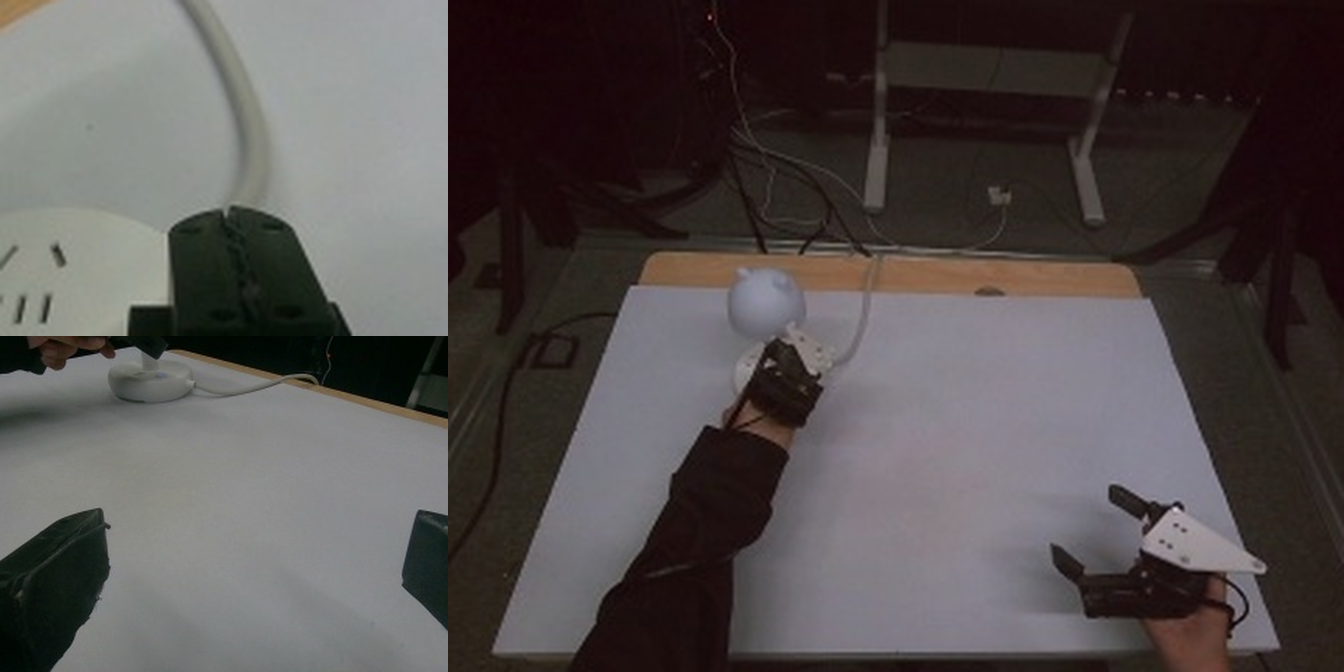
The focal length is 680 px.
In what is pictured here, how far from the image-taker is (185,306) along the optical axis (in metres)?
0.080

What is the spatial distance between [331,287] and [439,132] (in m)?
0.058

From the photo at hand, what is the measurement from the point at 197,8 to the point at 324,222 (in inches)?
4.01

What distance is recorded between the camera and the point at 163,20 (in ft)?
0.831

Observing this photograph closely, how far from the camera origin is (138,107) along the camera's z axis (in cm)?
22.9

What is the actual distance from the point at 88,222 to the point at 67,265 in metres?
0.013

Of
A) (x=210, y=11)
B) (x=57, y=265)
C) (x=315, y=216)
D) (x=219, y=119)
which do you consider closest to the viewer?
(x=57, y=265)

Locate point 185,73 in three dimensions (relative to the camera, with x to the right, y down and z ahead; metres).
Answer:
(-0.014, -0.032, 0.234)

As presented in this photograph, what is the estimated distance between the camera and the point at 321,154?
203mm

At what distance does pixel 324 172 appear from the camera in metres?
0.199

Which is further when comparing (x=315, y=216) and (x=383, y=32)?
(x=383, y=32)

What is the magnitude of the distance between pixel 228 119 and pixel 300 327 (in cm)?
14.4

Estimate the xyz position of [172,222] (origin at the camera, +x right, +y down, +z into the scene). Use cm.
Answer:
(-1.5, 1.6, 19.7)

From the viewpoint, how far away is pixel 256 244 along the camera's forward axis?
9.6 cm

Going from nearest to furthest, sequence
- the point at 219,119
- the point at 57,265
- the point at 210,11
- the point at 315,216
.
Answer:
1. the point at 57,265
2. the point at 315,216
3. the point at 219,119
4. the point at 210,11

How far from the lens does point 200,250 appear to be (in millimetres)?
95

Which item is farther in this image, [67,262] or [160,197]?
[160,197]

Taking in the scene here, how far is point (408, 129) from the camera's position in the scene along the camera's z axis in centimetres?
20.3

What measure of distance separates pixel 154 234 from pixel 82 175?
64mm

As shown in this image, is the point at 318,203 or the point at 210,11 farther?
the point at 210,11

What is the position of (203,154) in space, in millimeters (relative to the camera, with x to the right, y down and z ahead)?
(-7, -4, 210)

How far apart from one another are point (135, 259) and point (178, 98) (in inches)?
3.34

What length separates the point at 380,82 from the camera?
0.708 feet
